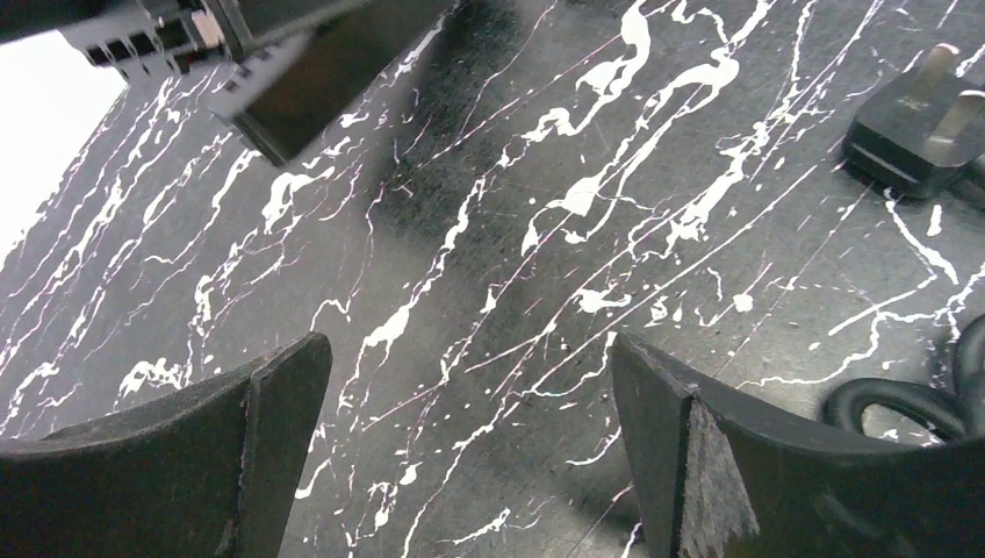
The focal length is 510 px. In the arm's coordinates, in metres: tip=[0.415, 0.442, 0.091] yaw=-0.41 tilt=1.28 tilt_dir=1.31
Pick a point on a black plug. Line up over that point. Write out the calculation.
Black plug: at (914, 140)
Where the gripper would land: (543, 381)
Error right in the picture ≈ 0.134 m
Error up in the picture ≈ 0.060 m
Picture right, in the arm's axes = (cos(yaw), sin(yaw)) = (cos(-0.41), sin(-0.41)) = (0.917, -0.399)
Picture up, in the arm's axes = (-sin(yaw), cos(yaw)) = (0.399, 0.917)
Move = error right × picture right + error up × picture up = 0.134 × (0.917, -0.399) + 0.060 × (0.399, 0.917) = (0.147, 0.002) m
Target = tip + move = (0.415, 0.442) + (0.147, 0.002) = (0.562, 0.444) m
Length of the move = √(0.147² + 0.002²) = 0.147 m
Already lined up (within 0.02 m)? 0.147 ≥ 0.02, so no
